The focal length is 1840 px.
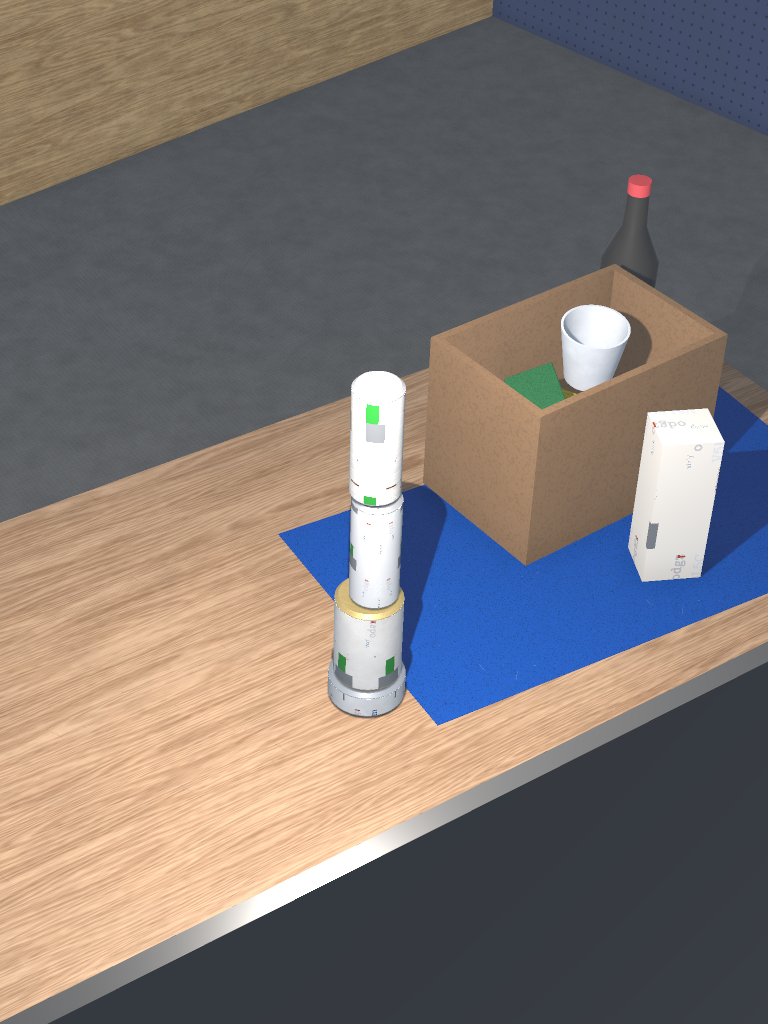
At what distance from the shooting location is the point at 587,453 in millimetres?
2172

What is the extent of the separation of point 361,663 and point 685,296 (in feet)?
8.547

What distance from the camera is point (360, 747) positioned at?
1971 millimetres

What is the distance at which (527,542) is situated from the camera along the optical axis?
219.3cm

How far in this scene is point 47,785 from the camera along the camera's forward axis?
1915 mm

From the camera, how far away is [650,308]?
90.77 inches

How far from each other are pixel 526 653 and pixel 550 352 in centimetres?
44.3

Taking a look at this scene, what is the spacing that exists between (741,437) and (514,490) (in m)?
0.418

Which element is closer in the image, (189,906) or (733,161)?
(189,906)

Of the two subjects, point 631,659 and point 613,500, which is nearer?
point 631,659

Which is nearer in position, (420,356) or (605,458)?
(605,458)

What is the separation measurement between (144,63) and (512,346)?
8.910ft

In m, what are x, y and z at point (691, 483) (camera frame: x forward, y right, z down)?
(2.112, 0.353, -0.033)

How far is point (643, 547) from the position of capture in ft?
7.151

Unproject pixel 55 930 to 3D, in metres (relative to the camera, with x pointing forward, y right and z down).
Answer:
(1.769, -0.316, 0.402)

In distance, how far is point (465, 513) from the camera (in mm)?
2281

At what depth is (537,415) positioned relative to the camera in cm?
208.2
